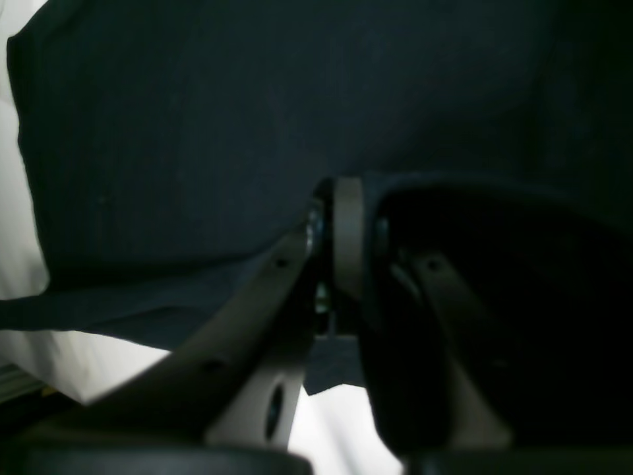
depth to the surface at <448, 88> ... 15cm.
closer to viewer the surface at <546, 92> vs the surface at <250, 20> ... The surface at <546, 92>.
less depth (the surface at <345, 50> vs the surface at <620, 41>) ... The surface at <620, 41>.
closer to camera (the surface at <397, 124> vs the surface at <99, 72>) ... The surface at <397, 124>.
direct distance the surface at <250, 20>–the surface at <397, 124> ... 13cm.
